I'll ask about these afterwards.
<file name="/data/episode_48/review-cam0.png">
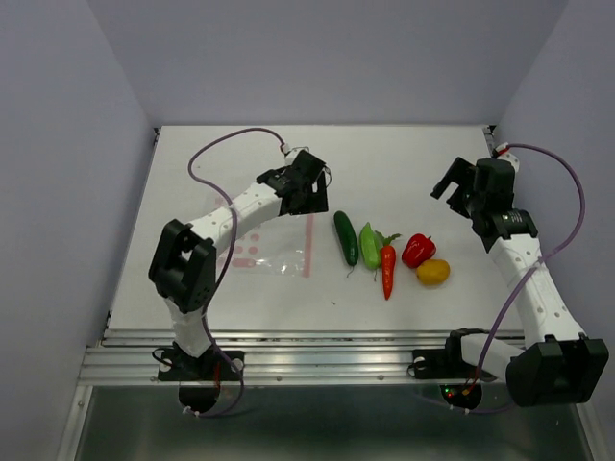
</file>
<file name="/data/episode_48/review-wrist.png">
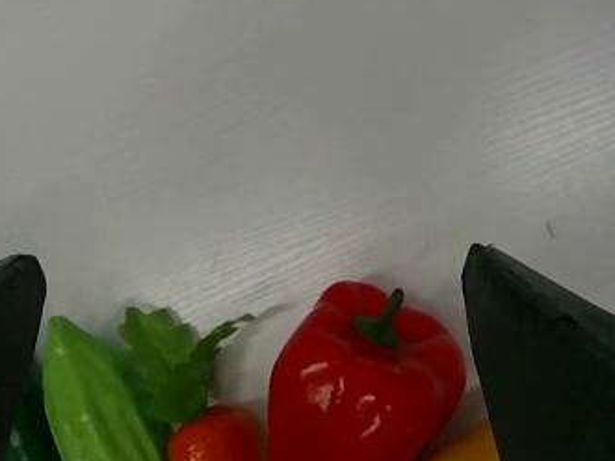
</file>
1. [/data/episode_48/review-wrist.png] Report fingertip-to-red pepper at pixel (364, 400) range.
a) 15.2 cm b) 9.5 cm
a
